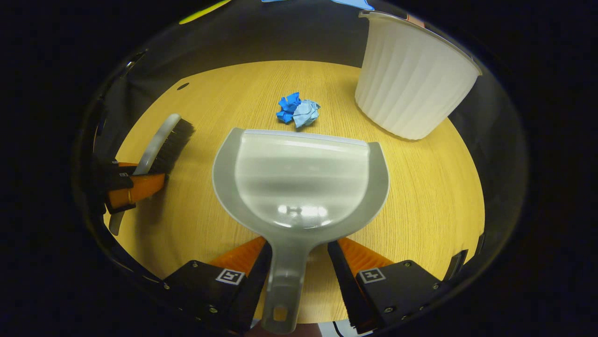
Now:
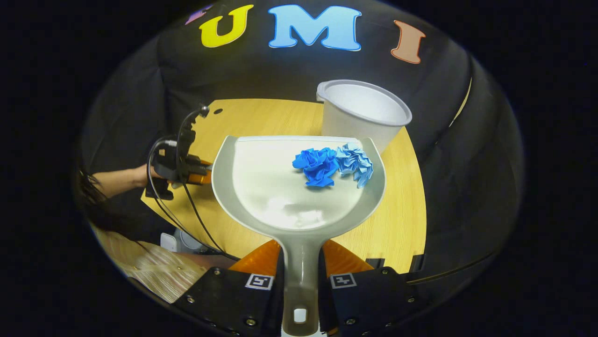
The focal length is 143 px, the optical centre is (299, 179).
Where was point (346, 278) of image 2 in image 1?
on the gripper
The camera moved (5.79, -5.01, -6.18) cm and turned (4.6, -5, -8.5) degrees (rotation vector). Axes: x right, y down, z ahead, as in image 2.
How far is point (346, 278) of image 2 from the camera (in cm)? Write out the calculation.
Same point in image 1: it moves with the camera, so can't triangulate
Depth by eye ≈ 6.1 cm
